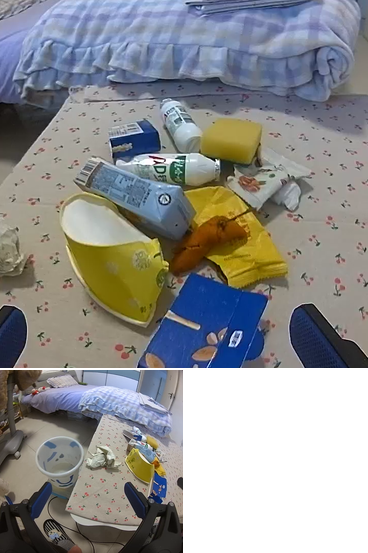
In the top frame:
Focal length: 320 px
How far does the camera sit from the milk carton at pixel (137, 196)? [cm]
26.7 centimetres

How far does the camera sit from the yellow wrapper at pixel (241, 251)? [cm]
27.7 centimetres

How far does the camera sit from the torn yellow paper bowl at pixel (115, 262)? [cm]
21.6 centimetres

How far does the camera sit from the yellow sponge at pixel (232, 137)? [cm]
35.8 centimetres

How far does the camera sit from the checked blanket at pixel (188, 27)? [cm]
47.2 centimetres

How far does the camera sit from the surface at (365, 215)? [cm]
31.5 centimetres

